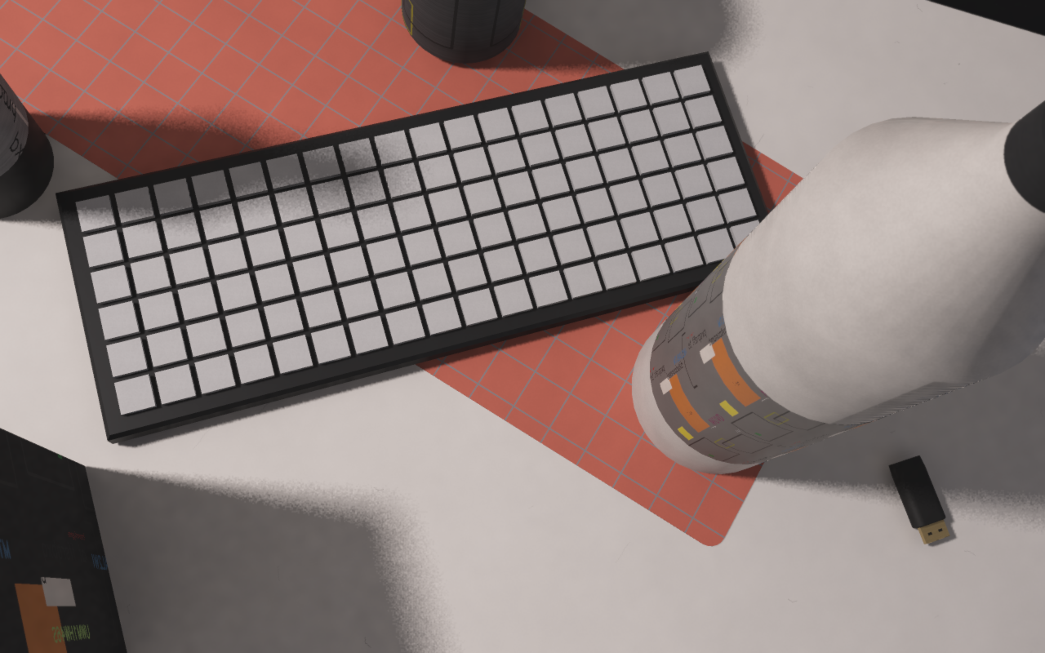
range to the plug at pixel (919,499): 21 inches.
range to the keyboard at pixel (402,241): 21 inches.
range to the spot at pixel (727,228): 22 inches.
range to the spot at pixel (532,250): 21 inches.
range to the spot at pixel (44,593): 15 inches.
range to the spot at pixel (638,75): 23 inches.
